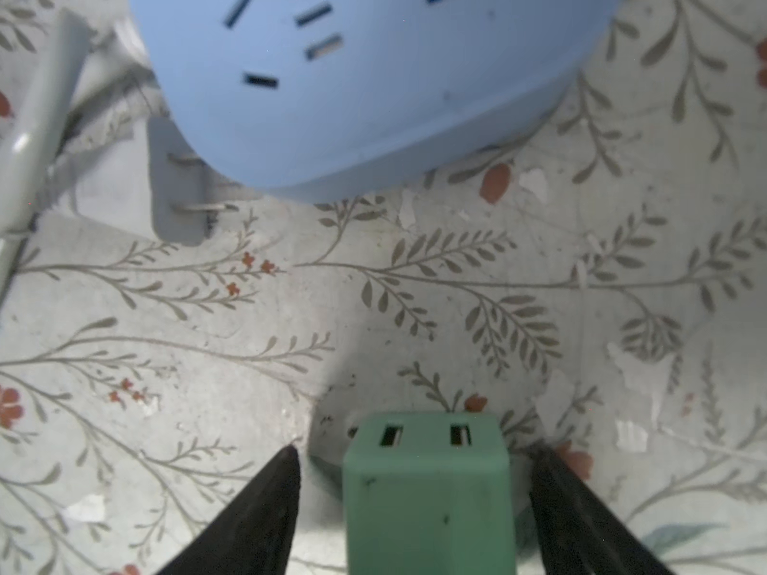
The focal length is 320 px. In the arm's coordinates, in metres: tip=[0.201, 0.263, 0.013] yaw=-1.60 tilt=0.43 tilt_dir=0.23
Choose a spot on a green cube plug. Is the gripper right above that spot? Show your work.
Green cube plug: at (427, 497)
Spot straight below the gripper: (413, 464)
Gap right in the picture: about 0.006 m
Gap up in the picture: about 0.004 m
Picture right, in the arm's axes = (cos(yaw), sin(yaw)) = (cos(-1.60), sin(-1.60)) = (-0.029, -1.000)
Picture up, in the arm's axes = (-sin(yaw), cos(yaw)) = (1.000, -0.029)
Move = gap right * picture right + gap up * picture up = 0.006 * (-0.029, -1.000) + 0.004 * (1.000, -0.029) = (0.004, -0.006) m
Target = tip + move = (0.201, 0.263) + (0.004, -0.006) = (0.205, 0.257) m
Distance to move = sqrt(0.004^2 + (-0.006)^2) = 0.007 m
Lined up (within 0.02 m)? 0.007 < 0.02, so yes
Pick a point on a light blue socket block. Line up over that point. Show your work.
Light blue socket block: at (363, 90)
Spot straight below the gripper: (413, 464)
Gap right in the picture: about -0.007 m
Gap up in the picture: about 0.087 m
Picture right, in the arm's axes = (cos(yaw), sin(yaw)) = (cos(-1.60), sin(-1.60)) = (-0.029, -1.000)
Picture up, in the arm's axes = (-sin(yaw), cos(yaw)) = (1.000, -0.029)
Move = gap right * picture right + gap up * picture up = -0.007 * (-0.029, -1.000) + 0.087 * (1.000, -0.029) = (0.087, 0.004) m
Target = tip + move = (0.201, 0.263) + (0.087, 0.004) = (0.288, 0.267) m
Distance to move = sqrt(0.087^2 + 0.004^2) = 0.087 m
Already lined up (within 0.02 m)? 0.087 >= 0.02, so no
